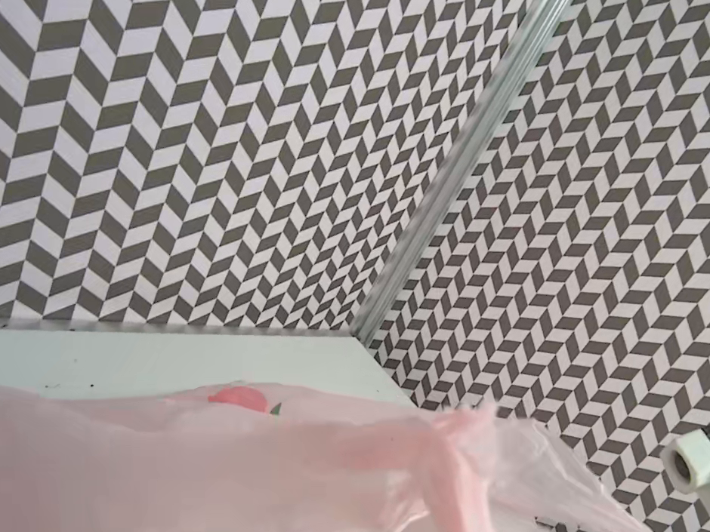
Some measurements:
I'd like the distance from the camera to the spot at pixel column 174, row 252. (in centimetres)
It's roughly 57.2 centimetres from the lens.
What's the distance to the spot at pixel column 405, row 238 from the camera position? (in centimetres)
That's 81.5 centimetres.
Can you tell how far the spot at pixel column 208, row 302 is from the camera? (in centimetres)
It's 63.6 centimetres away.
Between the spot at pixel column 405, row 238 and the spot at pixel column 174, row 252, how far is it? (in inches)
approx 14.4 inches
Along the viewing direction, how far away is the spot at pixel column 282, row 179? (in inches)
24.0 inches.
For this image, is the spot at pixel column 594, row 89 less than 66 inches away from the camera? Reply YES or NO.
YES
